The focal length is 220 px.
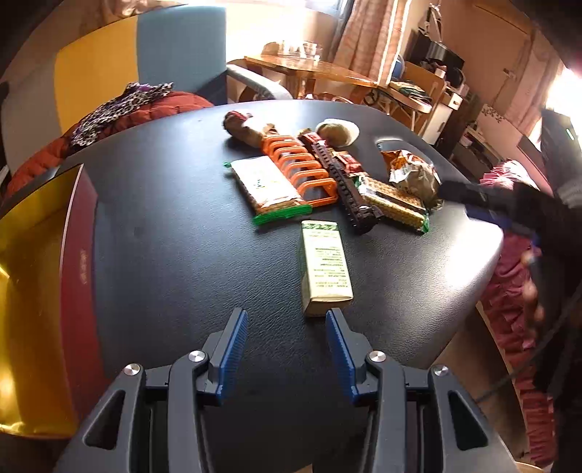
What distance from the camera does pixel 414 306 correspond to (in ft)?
0.625

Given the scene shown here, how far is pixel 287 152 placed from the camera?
0.922ft

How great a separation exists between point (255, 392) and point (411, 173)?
0.301 m

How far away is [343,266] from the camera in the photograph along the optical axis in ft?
0.529

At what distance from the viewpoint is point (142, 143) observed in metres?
0.286

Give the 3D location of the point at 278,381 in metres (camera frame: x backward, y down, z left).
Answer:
(-0.143, 0.091, 0.006)

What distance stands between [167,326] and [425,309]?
0.237 metres

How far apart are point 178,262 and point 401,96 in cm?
165.5

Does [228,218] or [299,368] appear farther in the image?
[228,218]

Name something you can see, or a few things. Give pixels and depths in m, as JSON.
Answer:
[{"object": "small green-and-cream carton", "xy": [325, 267], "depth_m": 0.159}]

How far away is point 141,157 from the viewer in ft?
0.860

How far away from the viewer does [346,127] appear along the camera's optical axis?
0.306 metres

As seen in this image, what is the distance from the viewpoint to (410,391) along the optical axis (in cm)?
6.3

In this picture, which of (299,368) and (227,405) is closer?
(227,405)

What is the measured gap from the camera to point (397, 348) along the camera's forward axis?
16.5 cm

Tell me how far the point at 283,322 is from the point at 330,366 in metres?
0.050

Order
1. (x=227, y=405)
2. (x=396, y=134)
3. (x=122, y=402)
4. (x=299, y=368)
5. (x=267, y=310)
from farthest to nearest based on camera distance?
(x=396, y=134)
(x=267, y=310)
(x=299, y=368)
(x=227, y=405)
(x=122, y=402)

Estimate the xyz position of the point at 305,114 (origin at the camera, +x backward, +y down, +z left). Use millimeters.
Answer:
(-405, -294, -40)
